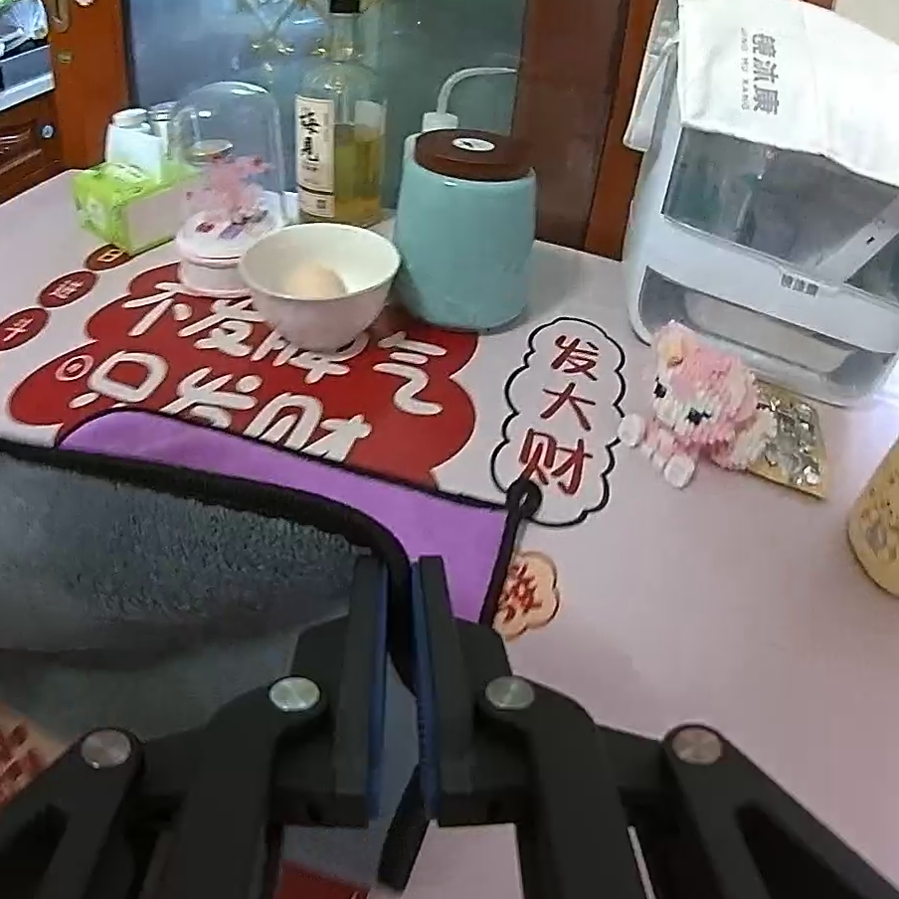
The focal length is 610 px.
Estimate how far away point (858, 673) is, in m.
0.251
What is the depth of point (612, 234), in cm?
58.7
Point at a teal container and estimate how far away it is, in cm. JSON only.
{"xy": [468, 189], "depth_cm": 39.2}
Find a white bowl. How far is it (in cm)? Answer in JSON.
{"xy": [363, 257], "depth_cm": 44.8}
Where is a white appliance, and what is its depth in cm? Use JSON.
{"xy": [816, 176], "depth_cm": 32.4}
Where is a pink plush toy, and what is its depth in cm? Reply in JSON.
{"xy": [705, 396], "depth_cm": 32.9}
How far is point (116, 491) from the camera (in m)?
0.144
